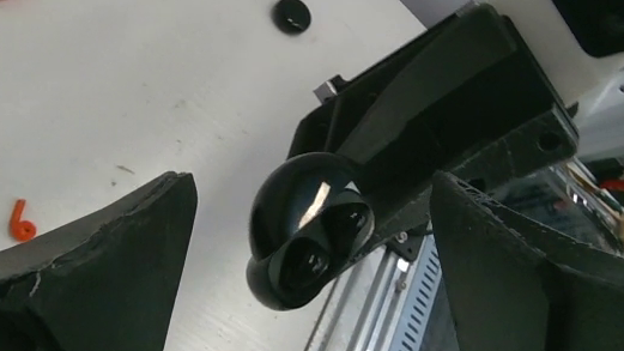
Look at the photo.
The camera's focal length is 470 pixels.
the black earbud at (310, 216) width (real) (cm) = 4.7
